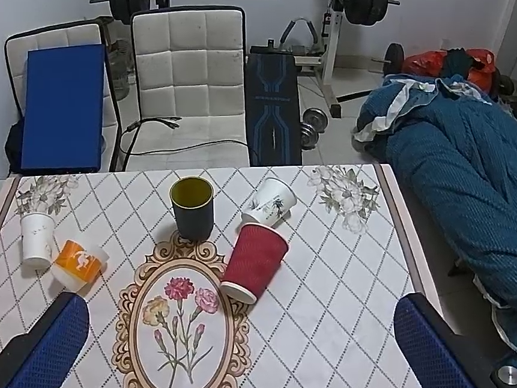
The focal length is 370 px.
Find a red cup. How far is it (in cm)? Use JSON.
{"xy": [254, 269], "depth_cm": 54.2}
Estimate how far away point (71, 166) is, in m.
1.106
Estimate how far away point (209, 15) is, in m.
1.128
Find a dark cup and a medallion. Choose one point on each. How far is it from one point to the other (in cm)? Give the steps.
Dark cup: pixel (191, 208), depth ≈ 56.8 cm
Medallion: pixel (181, 322), depth ≈ 54.3 cm
Difference across the image ≈ 17.7 cm
Depth difference = 56.8 − 54.3 = 2.5 cm
Distance = √(difference across the image² + depth difference²) = √(17.7² + 2.5²) = 17.9 cm
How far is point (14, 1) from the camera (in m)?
1.070
